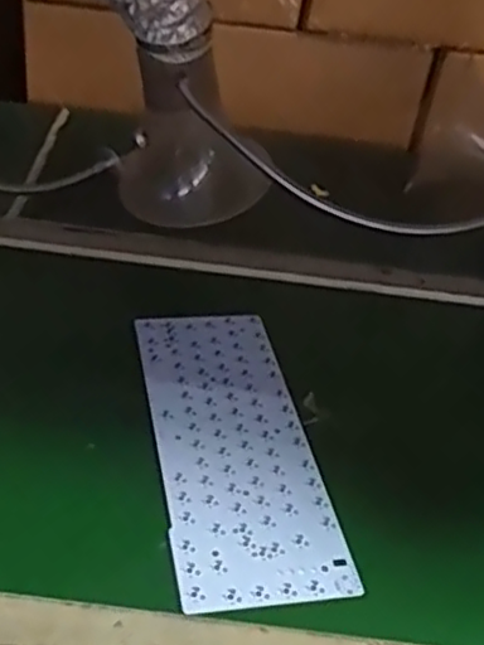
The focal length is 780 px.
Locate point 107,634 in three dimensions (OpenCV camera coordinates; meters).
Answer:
(-0.082, 0.190, 0.455)

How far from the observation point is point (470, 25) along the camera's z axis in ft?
3.392

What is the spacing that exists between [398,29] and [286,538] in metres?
0.745

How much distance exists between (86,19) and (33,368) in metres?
0.496

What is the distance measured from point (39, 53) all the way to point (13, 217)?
1.091 feet

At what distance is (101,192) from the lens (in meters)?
0.853

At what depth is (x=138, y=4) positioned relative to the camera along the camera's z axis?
0.707 metres

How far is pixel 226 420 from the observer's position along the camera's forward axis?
2.038 ft

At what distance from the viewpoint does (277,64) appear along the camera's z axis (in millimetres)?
1026

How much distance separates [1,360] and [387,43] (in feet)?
2.072

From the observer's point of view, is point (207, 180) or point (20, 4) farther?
point (20, 4)

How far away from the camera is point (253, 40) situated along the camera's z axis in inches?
39.09

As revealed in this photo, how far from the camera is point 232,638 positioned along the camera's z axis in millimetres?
463

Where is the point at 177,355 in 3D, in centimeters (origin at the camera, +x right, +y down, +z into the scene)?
(-5.7, 2.9, 67.4)

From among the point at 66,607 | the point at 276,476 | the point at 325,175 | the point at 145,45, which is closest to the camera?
the point at 66,607

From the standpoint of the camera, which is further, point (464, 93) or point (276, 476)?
point (464, 93)

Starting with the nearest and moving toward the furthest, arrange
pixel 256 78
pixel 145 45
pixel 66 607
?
pixel 66 607 < pixel 145 45 < pixel 256 78

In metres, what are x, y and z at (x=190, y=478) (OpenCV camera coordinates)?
(-0.038, 0.115, 0.567)

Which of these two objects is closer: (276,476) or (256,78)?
(276,476)

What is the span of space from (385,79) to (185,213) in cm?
41.1

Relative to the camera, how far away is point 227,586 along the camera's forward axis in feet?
1.641

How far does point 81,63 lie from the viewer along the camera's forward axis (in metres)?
1.089

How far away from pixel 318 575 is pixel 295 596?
2.4cm
